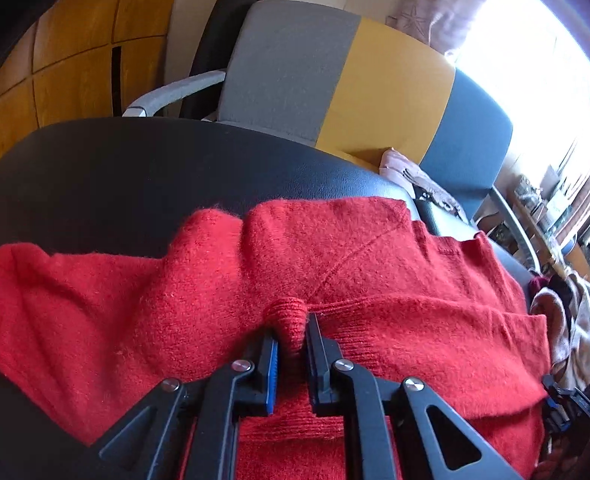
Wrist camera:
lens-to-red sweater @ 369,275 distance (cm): 15
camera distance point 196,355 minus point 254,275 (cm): -4
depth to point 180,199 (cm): 18
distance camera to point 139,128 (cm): 24
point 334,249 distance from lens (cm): 16
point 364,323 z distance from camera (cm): 13
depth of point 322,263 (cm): 15
